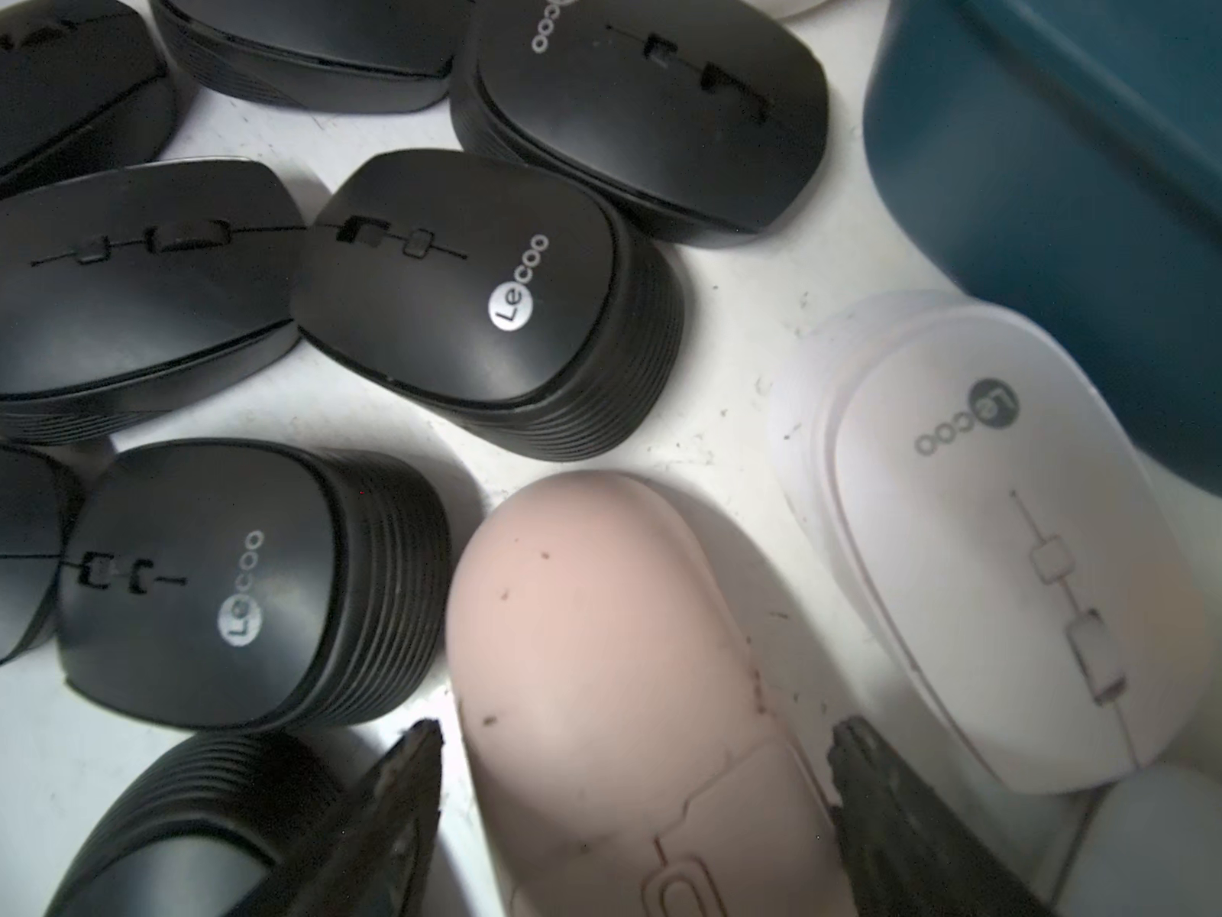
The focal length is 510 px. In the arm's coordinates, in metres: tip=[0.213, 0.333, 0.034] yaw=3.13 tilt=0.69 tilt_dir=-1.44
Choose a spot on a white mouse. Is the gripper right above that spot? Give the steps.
White mouse: at (1004, 541)
Going straight down, the gripper lands at: (651, 714)
Gap right in the picture ≈ 0.065 m
Gap up in the picture ≈ 0.035 m
Picture right, in the arm's axes = (cos(yaw), sin(yaw)) = (cos(3.13), sin(3.13)) = (-1.000, 0.012)
Picture up, in the arm's axes = (-sin(yaw), cos(yaw)) = (-0.012, -1.000)
Move = gap right * picture right + gap up * picture up = 0.065 * (-1.000, 0.012) + 0.035 * (-0.012, -1.000) = (-0.065, -0.034) m
Target = tip + move = (0.213, 0.333) + (-0.065, -0.034) = (0.148, 0.299) m
Distance to move = sqrt((-0.065)^2 + (-0.034)^2) = 0.073 m
Lined up (within 0.02 m)? 0.073 >= 0.02, so no
